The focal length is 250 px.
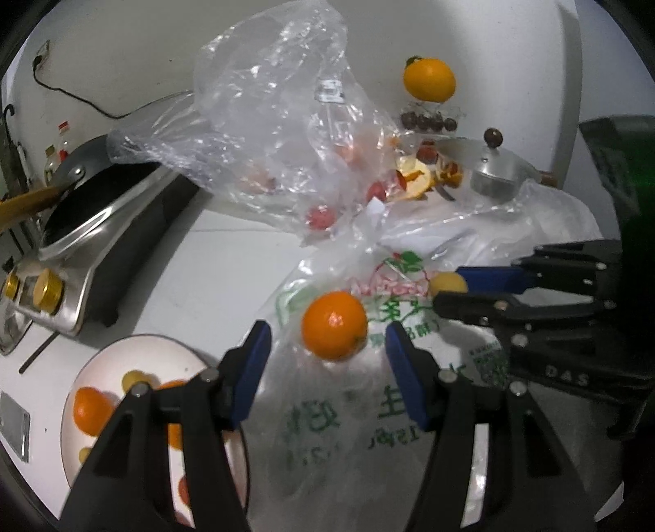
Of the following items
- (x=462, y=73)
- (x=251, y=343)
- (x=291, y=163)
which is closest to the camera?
(x=251, y=343)

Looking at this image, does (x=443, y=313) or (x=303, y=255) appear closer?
(x=443, y=313)

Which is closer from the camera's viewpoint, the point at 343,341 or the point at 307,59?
the point at 343,341

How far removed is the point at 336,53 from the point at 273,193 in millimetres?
182

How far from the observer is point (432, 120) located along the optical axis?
38.1 centimetres

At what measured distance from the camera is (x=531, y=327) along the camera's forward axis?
0.081 meters

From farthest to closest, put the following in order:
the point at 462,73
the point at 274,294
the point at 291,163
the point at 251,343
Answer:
the point at 462,73
the point at 291,163
the point at 274,294
the point at 251,343

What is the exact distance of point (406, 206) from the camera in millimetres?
174

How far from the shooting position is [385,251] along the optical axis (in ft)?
0.601

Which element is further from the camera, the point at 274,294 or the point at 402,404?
the point at 274,294

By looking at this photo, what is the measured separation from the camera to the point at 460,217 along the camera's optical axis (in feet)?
0.551

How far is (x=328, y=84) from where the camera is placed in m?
0.222

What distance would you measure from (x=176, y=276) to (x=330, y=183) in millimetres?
193

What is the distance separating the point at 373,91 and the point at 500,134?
299 mm

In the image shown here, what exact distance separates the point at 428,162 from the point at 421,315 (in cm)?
27.0

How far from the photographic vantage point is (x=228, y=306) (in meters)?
0.207

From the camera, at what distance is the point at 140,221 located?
0.710 feet

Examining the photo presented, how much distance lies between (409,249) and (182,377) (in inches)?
7.51

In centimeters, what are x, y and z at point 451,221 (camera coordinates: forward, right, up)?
(17.2, 9.5, 3.2)

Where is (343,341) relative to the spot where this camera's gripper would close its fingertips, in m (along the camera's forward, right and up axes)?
(0.014, 0.011, -0.011)

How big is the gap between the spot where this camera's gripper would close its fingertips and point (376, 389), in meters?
0.059

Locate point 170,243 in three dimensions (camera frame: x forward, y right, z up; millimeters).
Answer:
(288, -207, 28)

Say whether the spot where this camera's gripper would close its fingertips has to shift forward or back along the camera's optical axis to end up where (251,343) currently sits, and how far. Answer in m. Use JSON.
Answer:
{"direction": "back", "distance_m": 0.031}

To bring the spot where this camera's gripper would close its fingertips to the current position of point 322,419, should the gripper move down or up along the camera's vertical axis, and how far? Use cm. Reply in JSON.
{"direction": "down", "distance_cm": 6.1}

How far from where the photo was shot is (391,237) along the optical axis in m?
0.181

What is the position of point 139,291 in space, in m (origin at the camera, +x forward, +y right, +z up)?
(0.227, -0.211, -0.030)

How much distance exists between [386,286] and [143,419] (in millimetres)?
175
